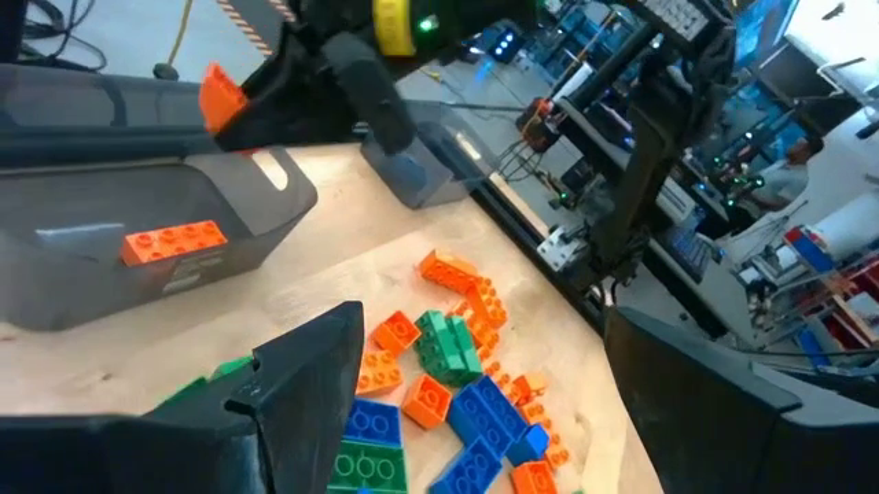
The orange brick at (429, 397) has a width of 38 mm.
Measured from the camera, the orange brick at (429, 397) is 389 mm away.
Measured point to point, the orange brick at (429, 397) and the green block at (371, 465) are 91 mm apart.
